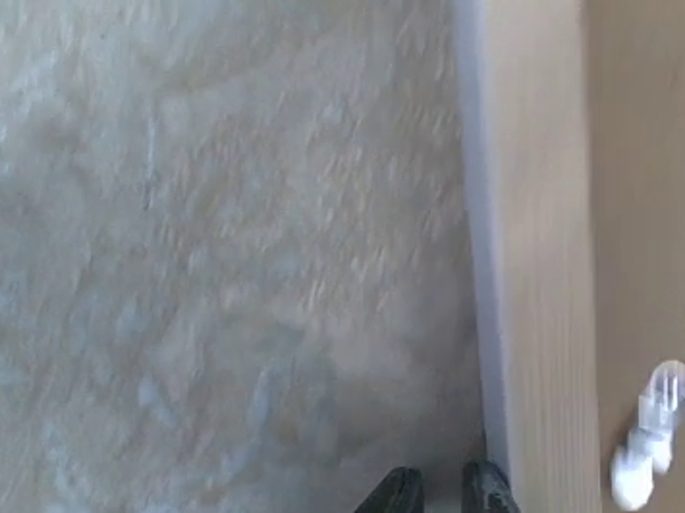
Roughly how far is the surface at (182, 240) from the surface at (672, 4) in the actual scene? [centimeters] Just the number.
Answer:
8.8
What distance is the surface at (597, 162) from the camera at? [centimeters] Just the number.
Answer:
13.7
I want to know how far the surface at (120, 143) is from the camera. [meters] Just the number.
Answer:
0.137
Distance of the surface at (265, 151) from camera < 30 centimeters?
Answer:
Yes.
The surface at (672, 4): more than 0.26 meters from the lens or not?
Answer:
No.
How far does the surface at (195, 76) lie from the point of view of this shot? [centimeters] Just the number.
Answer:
13.5
